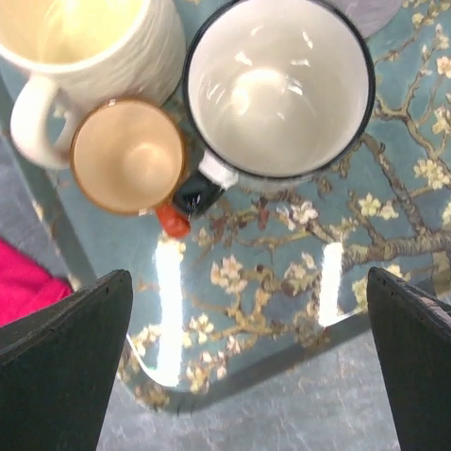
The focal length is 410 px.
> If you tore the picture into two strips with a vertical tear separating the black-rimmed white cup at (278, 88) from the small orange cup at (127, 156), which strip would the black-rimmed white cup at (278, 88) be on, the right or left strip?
right
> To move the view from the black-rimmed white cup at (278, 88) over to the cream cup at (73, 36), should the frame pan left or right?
left
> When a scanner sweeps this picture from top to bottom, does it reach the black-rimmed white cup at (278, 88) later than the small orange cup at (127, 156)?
no
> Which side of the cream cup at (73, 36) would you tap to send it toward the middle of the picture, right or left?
left
